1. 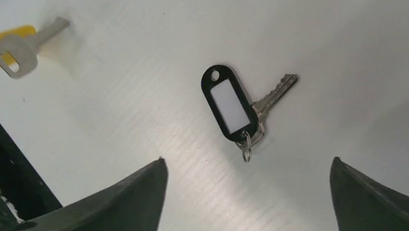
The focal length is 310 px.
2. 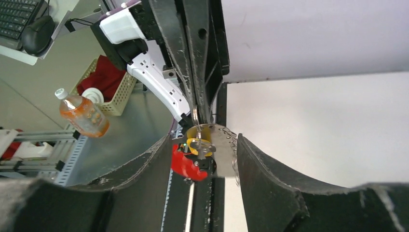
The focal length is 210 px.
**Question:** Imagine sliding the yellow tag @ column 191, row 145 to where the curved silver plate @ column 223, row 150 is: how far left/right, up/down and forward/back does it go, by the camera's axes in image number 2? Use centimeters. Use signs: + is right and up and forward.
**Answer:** (+2.8, -0.5, +0.3)

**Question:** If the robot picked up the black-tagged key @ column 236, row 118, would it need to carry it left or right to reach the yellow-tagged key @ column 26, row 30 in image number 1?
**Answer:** left

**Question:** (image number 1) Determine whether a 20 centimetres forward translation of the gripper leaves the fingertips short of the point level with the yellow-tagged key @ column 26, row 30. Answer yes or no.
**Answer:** No.

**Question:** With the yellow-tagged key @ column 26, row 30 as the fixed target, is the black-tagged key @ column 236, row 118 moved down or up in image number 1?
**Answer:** up

